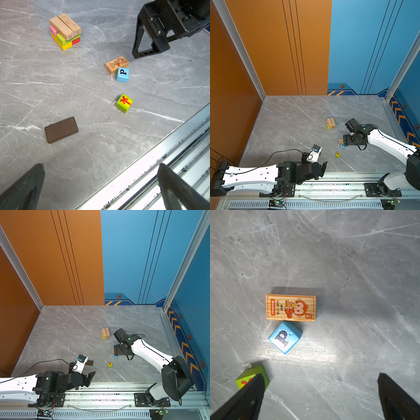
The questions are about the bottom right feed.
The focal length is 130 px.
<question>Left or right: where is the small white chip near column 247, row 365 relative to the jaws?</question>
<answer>Left.</answer>
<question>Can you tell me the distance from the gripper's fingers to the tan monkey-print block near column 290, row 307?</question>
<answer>About 8.3 cm.</answer>
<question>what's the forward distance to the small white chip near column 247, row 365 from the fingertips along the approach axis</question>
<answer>About 6.5 cm.</answer>
